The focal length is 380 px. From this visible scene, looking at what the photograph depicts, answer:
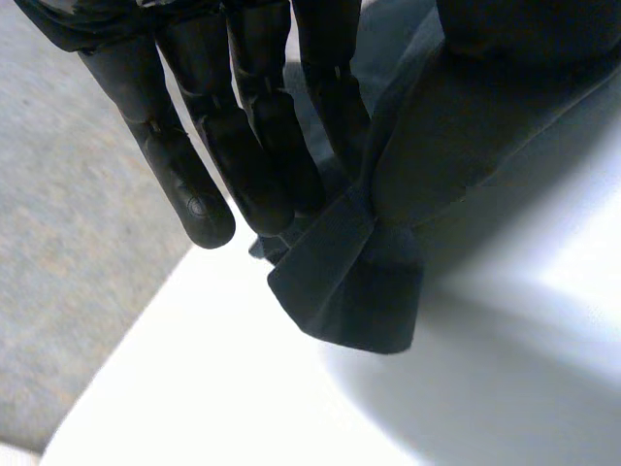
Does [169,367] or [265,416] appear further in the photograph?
[169,367]

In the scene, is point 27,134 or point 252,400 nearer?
point 252,400

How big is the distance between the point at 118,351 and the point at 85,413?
3.88 inches

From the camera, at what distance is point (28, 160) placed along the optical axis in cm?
55.4

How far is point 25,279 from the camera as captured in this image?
22.33 inches

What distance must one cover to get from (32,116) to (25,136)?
0.030 metres

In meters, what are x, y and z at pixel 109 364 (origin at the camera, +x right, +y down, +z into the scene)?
(-0.322, 0.204, 0.601)

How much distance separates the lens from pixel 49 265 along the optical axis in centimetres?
57.9

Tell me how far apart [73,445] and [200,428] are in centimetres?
32.6

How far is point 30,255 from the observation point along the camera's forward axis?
567 mm

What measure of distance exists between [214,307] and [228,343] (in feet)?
0.270

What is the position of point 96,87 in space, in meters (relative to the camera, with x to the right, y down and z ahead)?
(-0.332, -0.230, 0.584)

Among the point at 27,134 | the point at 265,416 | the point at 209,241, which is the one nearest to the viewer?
the point at 209,241

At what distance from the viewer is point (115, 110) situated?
0.600 metres

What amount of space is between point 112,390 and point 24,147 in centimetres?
37.2

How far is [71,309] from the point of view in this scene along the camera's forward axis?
1.966 ft

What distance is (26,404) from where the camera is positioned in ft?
1.919

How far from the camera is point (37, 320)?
1.903 feet

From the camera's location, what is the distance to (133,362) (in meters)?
0.510

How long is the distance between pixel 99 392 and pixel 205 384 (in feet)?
1.069

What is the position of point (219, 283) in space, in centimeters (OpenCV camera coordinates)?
(-10.7, 5.6, 44.5)

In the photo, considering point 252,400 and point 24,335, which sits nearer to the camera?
point 252,400

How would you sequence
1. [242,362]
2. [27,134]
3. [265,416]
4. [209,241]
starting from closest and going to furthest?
[209,241], [265,416], [242,362], [27,134]
